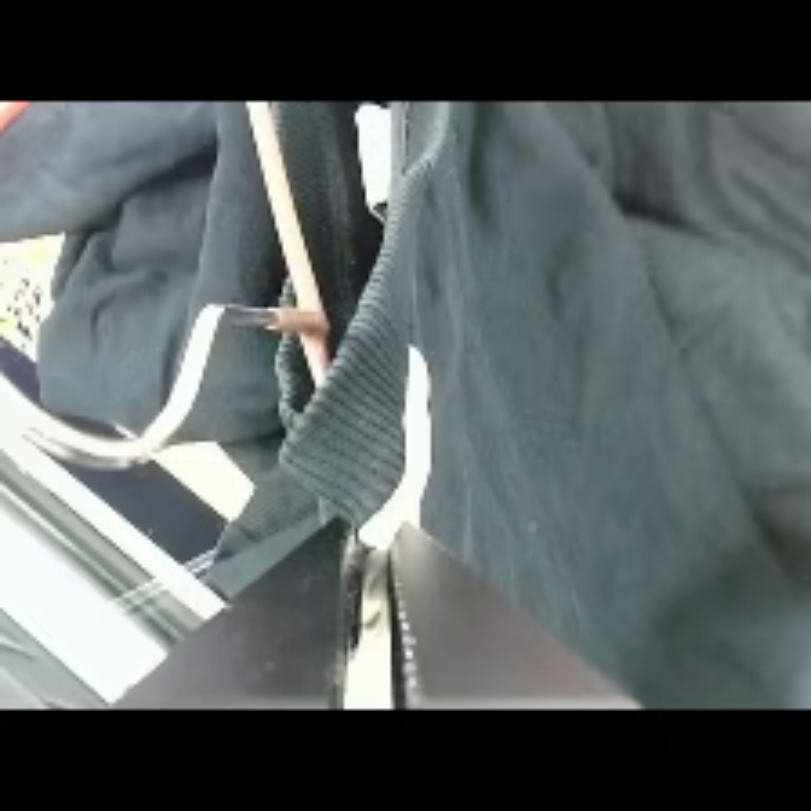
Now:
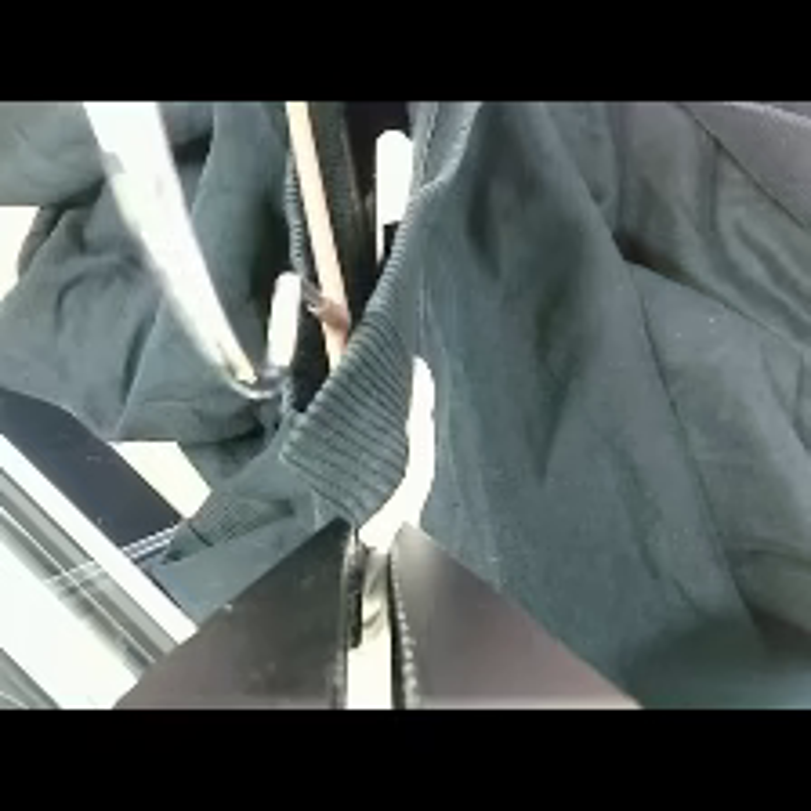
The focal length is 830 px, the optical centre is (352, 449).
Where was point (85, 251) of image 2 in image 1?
[113, 271]
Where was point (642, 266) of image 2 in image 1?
[644, 220]
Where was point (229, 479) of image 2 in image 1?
[270, 475]
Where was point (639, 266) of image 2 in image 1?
[640, 220]
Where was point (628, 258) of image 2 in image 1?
[629, 214]
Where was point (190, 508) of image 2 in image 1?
[234, 506]
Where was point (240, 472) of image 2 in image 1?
[279, 464]
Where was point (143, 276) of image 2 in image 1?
[169, 289]
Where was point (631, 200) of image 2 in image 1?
[626, 159]
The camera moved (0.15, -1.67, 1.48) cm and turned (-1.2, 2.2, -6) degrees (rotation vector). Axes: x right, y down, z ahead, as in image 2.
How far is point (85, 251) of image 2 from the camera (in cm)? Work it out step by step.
Match in image 1: (113, 271)
Lens distortion: small
Corrected for the turn = (113, 271) rotated by (1.2, -2.2, 6) degrees = (98, 224)
Disparity in y = 224 - 251 = -27 px
Pixels from centre = 224 - 449 = -225 px
Depth = (focal length · move down - pixels from centre · move ahead) / disparity = (830 · (-1.67) - (-225) · 1.48) / (-27) = (-1386.1 - (-333)) / (-27) = -1053.1 / (-27) = 39.0 cm
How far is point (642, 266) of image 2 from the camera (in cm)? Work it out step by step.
Match in image 1: (644, 220)
Lens distortion: small
Corrected for the turn = (644, 220) rotated by (1.2, -2.2, 6) degrees = (633, 234)
Disparity in y = 234 - 266 = -32 px
Pixels from centre = 234 - 449 = -215 px
Depth = (focal length · move down - pixels from centre · move ahead) / disparity = (830 · (-1.67) - (-215) · 1.48) / (-32) = (-1386.1 - (-318.2)) / (-32) = -1067.9 / (-32) = 33.4 cm
